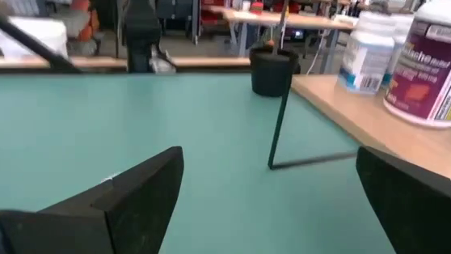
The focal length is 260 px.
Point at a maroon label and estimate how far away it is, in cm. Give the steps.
Pixel: (432, 45)
Edges: (405, 112), (442, 25)
Size in pixels = sqrt((442 - 405)**2 + (112 - 25)**2) = 95 px
Physical size ~ 7.8 cm
Distance = focal length * physical size / size in pixels = 260 * 7.8 / 95 = 21.3 cm
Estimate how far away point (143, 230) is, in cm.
7.4
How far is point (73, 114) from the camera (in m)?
0.437
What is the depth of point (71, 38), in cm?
254.0
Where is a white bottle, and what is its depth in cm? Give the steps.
Pixel: (368, 52)
Edges: (356, 91), (379, 14)
Size in pixels = sqrt((379 - 356)**2 + (91 - 14)**2) = 80 px
Physical size ~ 8.2 cm
Distance = focal length * physical size / size in pixels = 260 * 8.2 / 80 = 26.6 cm
